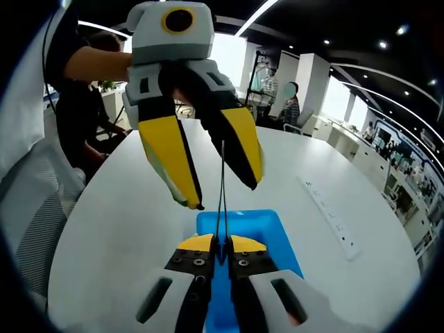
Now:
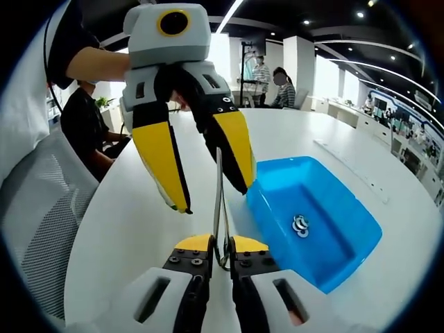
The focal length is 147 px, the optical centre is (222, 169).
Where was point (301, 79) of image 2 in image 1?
[310, 97]
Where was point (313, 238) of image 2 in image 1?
hidden
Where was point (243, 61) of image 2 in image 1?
[254, 70]
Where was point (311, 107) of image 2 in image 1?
[315, 126]
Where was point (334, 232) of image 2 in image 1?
hidden
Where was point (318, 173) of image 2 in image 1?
[276, 229]
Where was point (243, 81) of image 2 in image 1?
[250, 90]
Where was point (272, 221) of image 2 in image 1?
hidden
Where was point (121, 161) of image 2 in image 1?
[106, 168]
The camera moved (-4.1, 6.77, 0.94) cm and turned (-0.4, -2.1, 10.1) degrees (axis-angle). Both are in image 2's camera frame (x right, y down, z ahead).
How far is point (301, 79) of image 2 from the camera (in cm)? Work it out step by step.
Same point in image 1: (310, 97)
Lens distortion: too large to triangulate
Depth ≈ 311.3 cm
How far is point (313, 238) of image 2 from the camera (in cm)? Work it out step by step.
Same point in image 1: hidden, so can't triangulate
Depth ≈ 14.0 cm
